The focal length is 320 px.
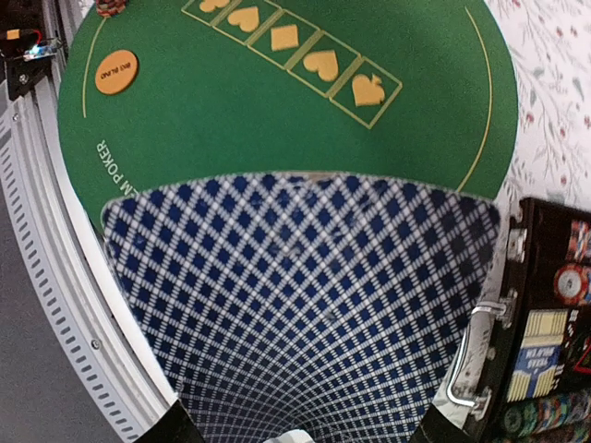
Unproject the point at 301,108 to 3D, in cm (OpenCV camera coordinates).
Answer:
(0.4, -9.2, 25.1)

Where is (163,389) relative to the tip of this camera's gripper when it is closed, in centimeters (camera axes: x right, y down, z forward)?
(-12.6, 10.7, 15.4)

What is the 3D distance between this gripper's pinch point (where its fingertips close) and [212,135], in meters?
0.212

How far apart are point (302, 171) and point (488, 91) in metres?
0.202

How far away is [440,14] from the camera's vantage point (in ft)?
0.831

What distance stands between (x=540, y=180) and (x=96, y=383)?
1.627ft

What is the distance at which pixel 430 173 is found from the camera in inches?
9.82

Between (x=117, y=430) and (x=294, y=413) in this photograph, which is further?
(x=117, y=430)

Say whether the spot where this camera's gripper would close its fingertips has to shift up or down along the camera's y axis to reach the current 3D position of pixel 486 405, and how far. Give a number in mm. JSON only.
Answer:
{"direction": "down", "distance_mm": 117}

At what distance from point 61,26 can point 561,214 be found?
0.585 m

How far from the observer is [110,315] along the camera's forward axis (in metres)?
0.251

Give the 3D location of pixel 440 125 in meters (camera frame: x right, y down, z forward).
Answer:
(0.127, -0.084, 0.250)

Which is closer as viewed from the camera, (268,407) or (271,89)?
(268,407)

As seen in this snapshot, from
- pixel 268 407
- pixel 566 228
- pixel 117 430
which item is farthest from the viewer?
pixel 117 430

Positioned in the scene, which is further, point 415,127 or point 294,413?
point 415,127

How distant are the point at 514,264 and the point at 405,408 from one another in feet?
0.793

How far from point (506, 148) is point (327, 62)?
0.613ft

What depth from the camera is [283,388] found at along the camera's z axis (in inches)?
2.63

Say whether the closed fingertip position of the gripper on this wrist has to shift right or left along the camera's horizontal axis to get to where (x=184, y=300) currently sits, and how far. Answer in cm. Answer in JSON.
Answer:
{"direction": "left", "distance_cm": 2.1}

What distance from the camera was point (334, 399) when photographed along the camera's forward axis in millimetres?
66

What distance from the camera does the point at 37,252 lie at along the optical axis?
0.817 ft

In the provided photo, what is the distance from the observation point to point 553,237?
0.728 feet

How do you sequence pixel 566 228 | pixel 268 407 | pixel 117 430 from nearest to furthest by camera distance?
pixel 268 407
pixel 566 228
pixel 117 430

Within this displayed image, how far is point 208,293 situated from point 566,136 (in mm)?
388

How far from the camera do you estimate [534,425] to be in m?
0.201

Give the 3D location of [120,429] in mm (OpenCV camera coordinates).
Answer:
(-186, 221, 244)

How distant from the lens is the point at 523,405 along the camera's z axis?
0.712 ft
